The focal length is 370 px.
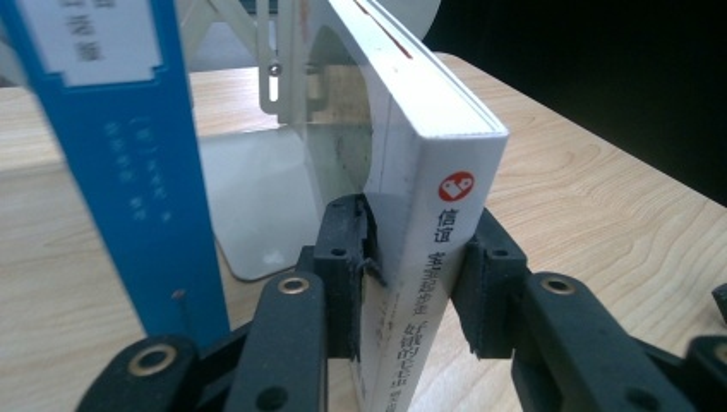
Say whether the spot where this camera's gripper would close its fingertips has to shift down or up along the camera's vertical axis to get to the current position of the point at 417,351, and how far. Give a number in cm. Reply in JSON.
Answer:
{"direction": "down", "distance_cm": 3.2}

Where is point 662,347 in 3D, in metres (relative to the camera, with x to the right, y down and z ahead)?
(0.162, 0.077, 0.199)

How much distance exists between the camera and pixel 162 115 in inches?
3.32

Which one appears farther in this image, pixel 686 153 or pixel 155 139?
pixel 686 153

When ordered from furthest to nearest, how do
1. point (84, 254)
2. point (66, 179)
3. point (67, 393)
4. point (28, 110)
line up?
1. point (28, 110)
2. point (66, 179)
3. point (84, 254)
4. point (67, 393)

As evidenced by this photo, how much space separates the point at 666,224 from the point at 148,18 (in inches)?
13.83

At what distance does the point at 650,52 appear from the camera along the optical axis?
709 millimetres

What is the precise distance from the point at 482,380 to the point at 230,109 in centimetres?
27.0

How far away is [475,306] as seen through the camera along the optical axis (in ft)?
0.26

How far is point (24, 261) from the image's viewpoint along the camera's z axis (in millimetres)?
175

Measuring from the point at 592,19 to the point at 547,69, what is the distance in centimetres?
17.3

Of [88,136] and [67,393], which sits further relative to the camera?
[67,393]

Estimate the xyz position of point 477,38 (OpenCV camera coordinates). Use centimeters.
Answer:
(42.2, -61.0, 135.6)

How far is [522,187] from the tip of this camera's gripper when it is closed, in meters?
0.21

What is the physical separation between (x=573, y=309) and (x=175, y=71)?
0.302ft

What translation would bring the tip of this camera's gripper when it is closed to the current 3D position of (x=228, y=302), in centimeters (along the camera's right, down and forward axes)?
(-7.4, 4.0, 6.4)

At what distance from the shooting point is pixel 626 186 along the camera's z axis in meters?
0.32

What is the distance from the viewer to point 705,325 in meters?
0.21

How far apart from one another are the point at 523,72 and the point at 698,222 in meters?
0.97

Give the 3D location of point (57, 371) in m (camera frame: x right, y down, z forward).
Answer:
(-0.118, 0.064, 0.143)

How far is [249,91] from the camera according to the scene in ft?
1.10

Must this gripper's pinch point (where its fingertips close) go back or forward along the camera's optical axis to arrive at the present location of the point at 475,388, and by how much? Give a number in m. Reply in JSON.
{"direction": "forward", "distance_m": 0.052}

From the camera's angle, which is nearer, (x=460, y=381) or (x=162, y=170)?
(x=162, y=170)

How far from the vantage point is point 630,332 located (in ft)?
0.67

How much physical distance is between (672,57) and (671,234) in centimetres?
58.3

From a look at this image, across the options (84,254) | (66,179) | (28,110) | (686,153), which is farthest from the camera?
(686,153)

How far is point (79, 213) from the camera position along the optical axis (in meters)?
0.20
